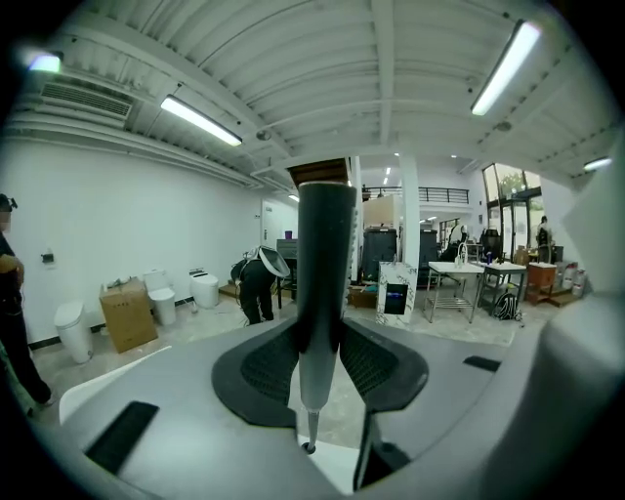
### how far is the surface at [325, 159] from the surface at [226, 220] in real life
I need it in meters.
2.49 m

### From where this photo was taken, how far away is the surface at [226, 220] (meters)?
3.02 m

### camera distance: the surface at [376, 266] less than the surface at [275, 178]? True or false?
True

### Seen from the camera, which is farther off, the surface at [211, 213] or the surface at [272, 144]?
The surface at [211, 213]

